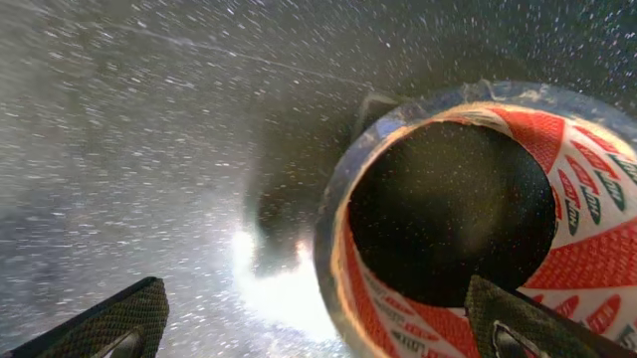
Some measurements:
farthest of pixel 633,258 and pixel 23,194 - Pixel 23,194
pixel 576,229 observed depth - 11.1 centimetres
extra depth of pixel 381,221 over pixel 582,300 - 3.5 centimetres
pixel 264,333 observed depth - 14.9 centimetres
